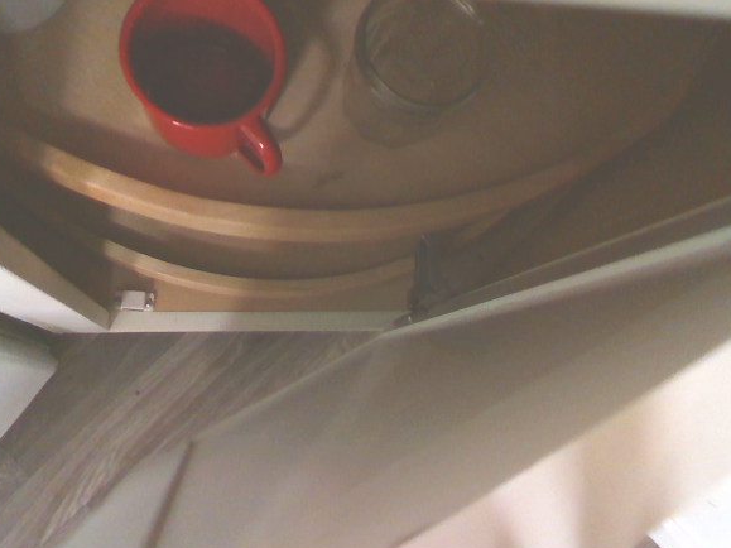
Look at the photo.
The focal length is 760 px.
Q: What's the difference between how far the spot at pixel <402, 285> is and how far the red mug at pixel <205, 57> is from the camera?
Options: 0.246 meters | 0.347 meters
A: 0.347 meters
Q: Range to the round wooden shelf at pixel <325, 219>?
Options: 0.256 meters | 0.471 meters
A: 0.471 meters
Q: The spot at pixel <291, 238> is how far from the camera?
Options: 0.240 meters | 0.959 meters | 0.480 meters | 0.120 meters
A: 0.480 meters
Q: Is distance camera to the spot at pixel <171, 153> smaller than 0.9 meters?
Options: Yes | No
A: Yes
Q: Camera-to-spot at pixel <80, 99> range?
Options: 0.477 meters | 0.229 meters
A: 0.477 meters
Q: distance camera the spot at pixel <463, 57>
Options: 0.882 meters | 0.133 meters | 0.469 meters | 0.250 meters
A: 0.469 meters
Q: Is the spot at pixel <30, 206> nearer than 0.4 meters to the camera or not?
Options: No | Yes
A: No
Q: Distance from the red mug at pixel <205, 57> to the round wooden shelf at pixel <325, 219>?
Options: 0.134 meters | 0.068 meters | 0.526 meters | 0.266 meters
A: 0.134 meters
